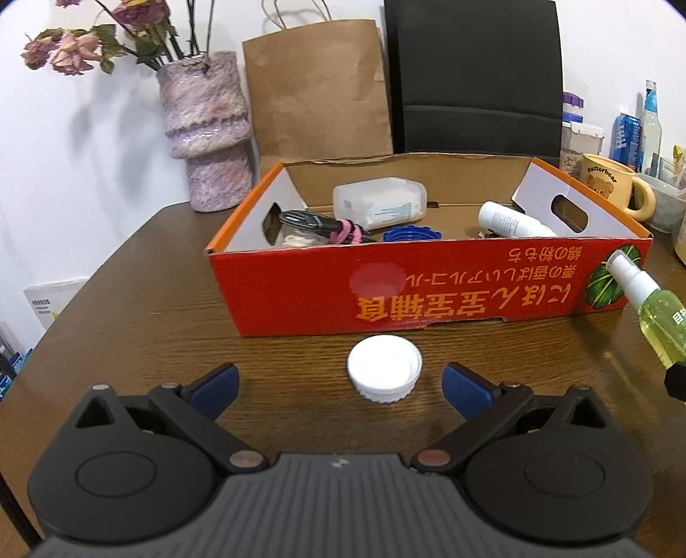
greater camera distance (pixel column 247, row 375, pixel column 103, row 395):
Pixel column 247, row 375
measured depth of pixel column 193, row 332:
238 mm
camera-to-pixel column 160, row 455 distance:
53 mm
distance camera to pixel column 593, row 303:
197 mm
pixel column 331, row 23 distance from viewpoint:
350 mm
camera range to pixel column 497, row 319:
216 mm
